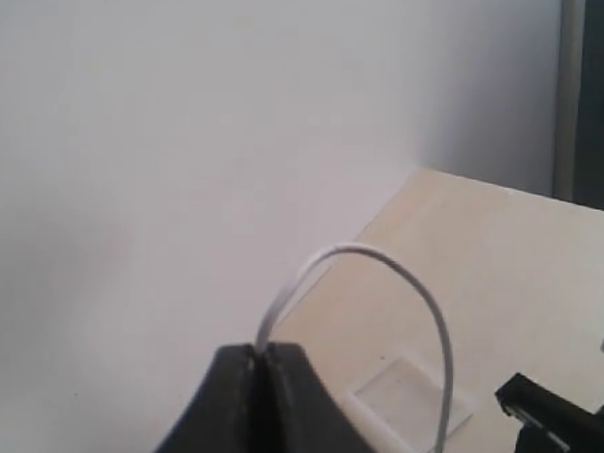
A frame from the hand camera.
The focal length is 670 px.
| point (59, 347) observed depth (centimeters) | 59.3 |
| point (135, 437) depth (from camera) (centimeters) | 72.1 |
| distance camera to point (34, 246) (centimeters) | 53.7 |
| more remote of point (64, 414) and point (67, 127) | point (64, 414) |
| point (131, 60) depth estimate (centimeters) | 55.6 |
| point (86, 373) z-depth (centimeters) | 63.1 |
